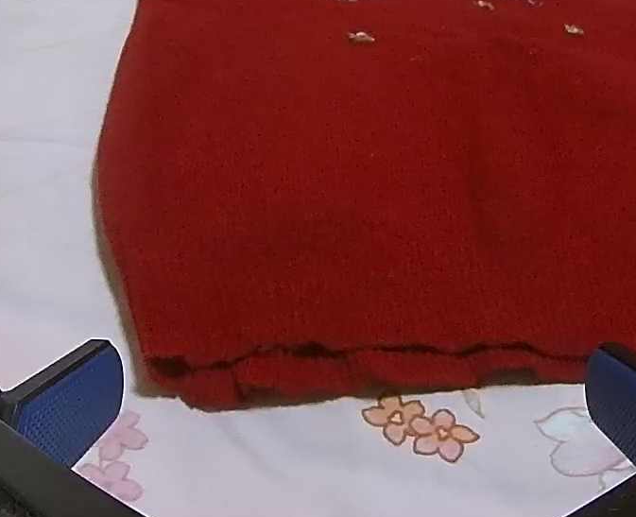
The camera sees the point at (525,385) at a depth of 25.7 cm.
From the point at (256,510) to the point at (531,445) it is 9.8 cm.
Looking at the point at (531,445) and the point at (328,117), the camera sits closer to the point at (531,445).
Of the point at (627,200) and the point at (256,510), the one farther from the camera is the point at (627,200).
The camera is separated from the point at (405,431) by 24.0 cm.
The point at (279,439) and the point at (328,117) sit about 17.2 cm from each other.
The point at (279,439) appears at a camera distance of 23.4 cm.
